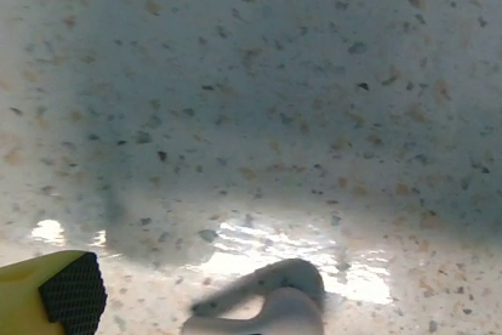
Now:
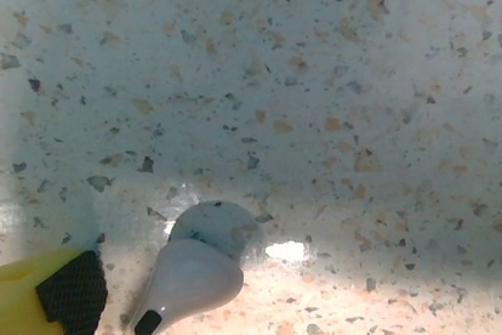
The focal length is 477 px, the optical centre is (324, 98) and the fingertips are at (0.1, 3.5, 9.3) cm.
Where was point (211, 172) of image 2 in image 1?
[300, 228]
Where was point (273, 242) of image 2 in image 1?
[350, 287]
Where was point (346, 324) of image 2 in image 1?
out of view
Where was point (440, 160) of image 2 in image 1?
[494, 220]
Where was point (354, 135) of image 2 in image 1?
[420, 198]
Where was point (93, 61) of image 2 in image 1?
[210, 138]
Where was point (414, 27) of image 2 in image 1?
[471, 110]
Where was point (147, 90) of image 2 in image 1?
[251, 161]
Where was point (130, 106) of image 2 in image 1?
[236, 173]
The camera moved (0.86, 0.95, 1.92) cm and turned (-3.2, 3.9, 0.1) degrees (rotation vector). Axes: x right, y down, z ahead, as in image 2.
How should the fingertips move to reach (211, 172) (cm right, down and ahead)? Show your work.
In image 1: (300, 228)
Lens distortion: small
With the camera's turn undone = (300, 228) rotated by (3.2, -3.9, -0.1) degrees = (268, 200)
Disparity in x = 268 − 211 = 57 px
Pixels from centre = 268 − 324 = -56 px
Depth = (focal length × move right − pixels from centre × move ahead) / disparity = (477 × 0.86 − (-56) × 1.92) / 57 = (410.22 − (-107.52)) / 57 = 517.74 / 57 = 9.1 cm
Right of the camera = (x − centre x) × depth / focal length = (211 − 324) × 9.1 / 477 = -2.2 cm
Down from the camera = (y − centre y) × depth / focal length = (172 − 98) × 9.1 / 477 = 1.4 cm
Offset = (right, down, depth) − fingertips = (-2.2, 1.4, 9.1) − (0.1, 3.5, 9.3) = (-2.3, -2.1, -0.2) cm
Between the fingers? no
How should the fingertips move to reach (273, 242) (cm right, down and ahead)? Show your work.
In image 1: (350, 287)
Lens distortion: small
With the camera's turn undone = (350, 287) rotated by (3.2, -3.9, -0.1) degrees = (318, 257)
Disparity in x = 318 − 273 = 45 px
Pixels from centre = 318 − 324 = -6 px
Depth = (focal length × move right − pixels from centre × move ahead) / disparity = (477 × 0.86 − (-6) × 1.92) / 45 = (410.22 − (-11.52)) / 45 = 421.74 / 45 = 9.4 cm
Right of the camera = (x − centre x) × depth / focal length = (273 − 324) × 9.4 / 477 = -1.0 cm
Down from the camera = (y − centre y) × depth / focal length = (242 − 98) × 9.4 / 477 = 2.8 cm
Offset = (right, down, depth) − fingertips = (-1.0, 2.8, 9.4) − (0.1, 3.5, 9.3) = (-1.1, -0.7, 0.1) cm
Between the fingers? yes
